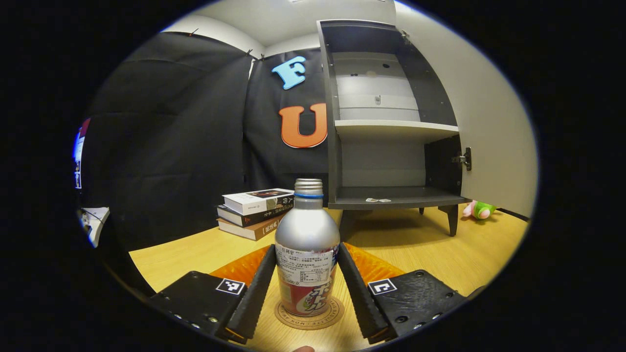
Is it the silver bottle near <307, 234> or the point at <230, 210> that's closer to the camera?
The silver bottle near <307, 234>

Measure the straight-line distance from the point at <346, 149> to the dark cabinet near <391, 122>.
28.2 cm

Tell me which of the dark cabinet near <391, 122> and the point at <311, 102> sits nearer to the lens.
The dark cabinet near <391, 122>

